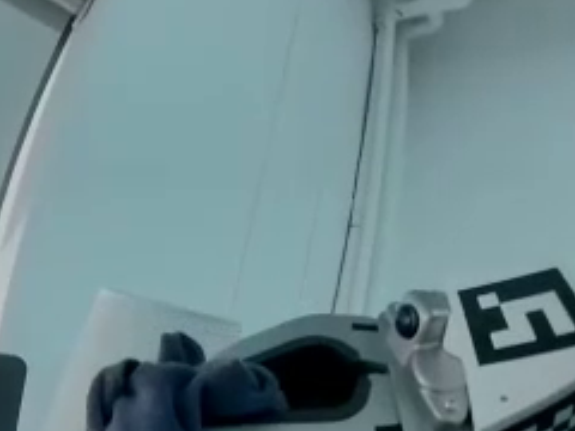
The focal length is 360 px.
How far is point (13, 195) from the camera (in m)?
0.590
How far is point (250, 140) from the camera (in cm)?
89.4
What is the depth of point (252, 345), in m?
0.194
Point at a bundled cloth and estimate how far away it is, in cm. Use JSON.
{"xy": [149, 403], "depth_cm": 13.2}
